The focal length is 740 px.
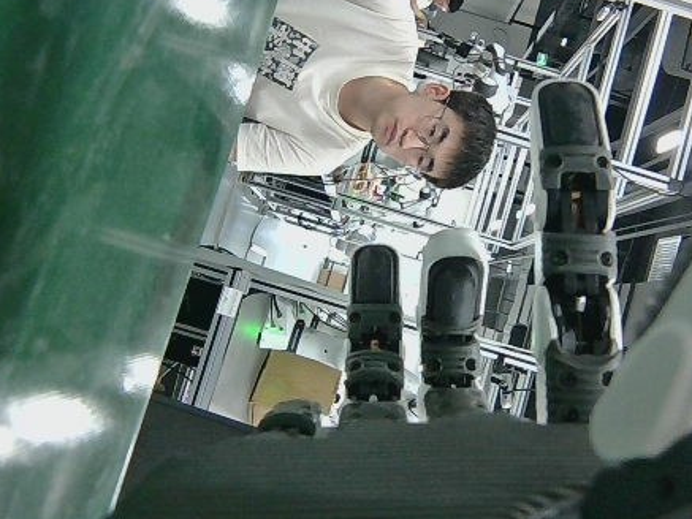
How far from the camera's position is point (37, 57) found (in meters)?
0.100

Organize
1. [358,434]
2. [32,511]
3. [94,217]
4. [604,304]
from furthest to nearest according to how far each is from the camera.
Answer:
1. [604,304]
2. [32,511]
3. [94,217]
4. [358,434]

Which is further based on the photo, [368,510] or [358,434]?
[358,434]

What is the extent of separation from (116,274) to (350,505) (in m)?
0.088

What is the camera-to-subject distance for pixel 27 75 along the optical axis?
0.326 feet

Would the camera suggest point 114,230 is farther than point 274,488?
Yes

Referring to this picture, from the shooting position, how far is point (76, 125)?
11.8cm

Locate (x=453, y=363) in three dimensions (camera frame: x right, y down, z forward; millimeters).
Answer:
(33, 32, 226)

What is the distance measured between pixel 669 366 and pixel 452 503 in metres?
0.031

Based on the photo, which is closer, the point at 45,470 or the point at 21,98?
the point at 21,98

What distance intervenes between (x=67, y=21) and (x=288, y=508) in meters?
0.073

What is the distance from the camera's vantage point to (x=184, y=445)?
56.0 centimetres

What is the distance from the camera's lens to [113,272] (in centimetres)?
15.8

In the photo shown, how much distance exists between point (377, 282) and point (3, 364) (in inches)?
5.31

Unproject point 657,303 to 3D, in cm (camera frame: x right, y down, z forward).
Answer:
(4.2, 0.6, 9.6)

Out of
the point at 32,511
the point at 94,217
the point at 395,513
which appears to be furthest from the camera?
the point at 32,511

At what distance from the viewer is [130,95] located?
0.135 metres

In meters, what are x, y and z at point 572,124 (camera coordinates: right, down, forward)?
(0.058, -0.035, 0.185)

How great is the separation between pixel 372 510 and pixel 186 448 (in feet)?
1.623

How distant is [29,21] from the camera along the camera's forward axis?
95mm

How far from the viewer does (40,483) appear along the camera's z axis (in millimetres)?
158

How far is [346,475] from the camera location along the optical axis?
101mm

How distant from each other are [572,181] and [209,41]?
0.094 meters
